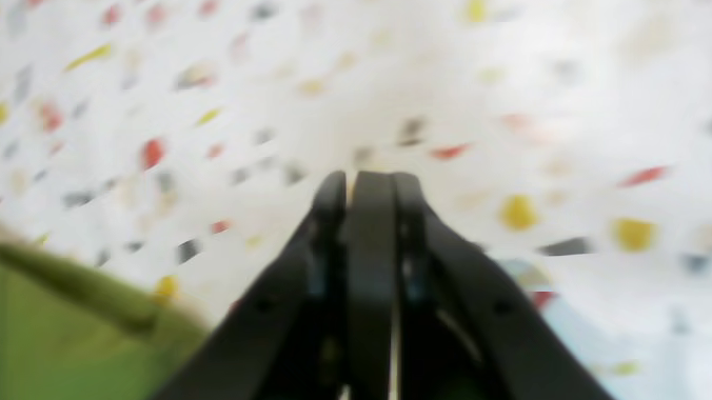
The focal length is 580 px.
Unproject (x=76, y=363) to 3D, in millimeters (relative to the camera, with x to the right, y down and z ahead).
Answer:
(-123, 73, 253)

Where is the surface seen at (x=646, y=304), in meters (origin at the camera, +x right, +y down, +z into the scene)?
(0.093, 0.034, 0.178)

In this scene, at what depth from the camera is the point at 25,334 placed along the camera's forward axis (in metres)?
0.274

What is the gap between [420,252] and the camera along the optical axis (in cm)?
9.5

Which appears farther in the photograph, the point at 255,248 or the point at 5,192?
the point at 5,192

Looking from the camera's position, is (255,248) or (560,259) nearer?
(560,259)

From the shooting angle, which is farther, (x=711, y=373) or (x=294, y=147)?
(x=294, y=147)

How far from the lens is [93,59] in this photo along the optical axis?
10.71 inches

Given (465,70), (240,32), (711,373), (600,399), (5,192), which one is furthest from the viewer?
(5,192)

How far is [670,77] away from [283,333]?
0.511 ft

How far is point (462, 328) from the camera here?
81 mm

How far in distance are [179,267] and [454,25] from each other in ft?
0.489

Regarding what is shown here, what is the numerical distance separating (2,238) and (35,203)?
0.030 m

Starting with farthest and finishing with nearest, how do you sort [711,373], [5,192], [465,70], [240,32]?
[5,192], [240,32], [465,70], [711,373]

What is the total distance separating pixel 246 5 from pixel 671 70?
15.7 cm

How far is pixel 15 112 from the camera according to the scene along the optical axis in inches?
11.48

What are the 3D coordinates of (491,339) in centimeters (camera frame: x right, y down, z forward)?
(1.8, 1.9, 7.5)

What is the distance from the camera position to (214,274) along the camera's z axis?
245 mm

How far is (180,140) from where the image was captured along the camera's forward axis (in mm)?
252

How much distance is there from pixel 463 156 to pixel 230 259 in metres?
0.105

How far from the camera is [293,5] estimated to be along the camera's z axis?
23.1cm

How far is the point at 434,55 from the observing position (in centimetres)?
20.8

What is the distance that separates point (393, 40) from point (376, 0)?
0.016 m
